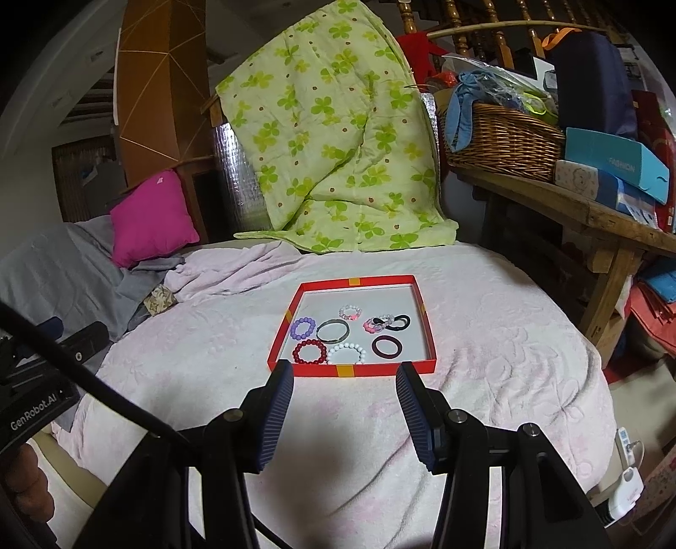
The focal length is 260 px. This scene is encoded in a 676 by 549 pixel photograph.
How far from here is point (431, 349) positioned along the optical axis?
0.402m

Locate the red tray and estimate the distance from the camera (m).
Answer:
(352, 372), 0.386 m

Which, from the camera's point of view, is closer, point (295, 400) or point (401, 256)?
point (295, 400)

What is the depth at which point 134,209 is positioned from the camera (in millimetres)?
755

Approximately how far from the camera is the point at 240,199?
1.130 meters

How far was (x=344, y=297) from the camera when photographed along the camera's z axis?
0.584 meters

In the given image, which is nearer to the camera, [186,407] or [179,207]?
[186,407]

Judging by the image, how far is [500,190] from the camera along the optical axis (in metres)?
0.647

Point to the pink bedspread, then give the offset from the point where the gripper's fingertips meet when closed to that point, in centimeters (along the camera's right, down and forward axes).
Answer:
(486, 338), offset (26.2, 3.8, 29.3)

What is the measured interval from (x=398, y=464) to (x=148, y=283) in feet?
2.943

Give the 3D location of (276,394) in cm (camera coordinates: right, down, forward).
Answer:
(-2.6, 3.8, 9.4)

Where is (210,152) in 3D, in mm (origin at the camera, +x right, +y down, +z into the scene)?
(-645, -709, 1001)

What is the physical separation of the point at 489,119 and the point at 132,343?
1208 millimetres

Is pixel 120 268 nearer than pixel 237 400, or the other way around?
pixel 237 400

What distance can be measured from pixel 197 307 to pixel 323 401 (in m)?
0.520

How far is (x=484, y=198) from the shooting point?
102.4cm

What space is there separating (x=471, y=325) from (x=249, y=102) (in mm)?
1185

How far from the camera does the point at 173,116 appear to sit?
0.722 meters

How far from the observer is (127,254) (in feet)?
2.360
